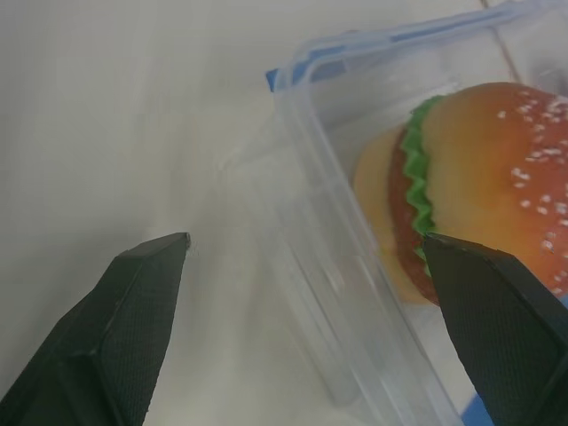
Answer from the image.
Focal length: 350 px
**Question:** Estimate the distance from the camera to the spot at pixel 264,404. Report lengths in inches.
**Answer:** 5.1 in

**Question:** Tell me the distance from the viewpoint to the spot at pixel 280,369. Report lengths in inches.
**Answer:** 5.3 in

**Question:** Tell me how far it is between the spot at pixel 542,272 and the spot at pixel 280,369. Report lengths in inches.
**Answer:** 3.9 in

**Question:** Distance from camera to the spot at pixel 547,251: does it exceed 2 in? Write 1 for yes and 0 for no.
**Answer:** 1

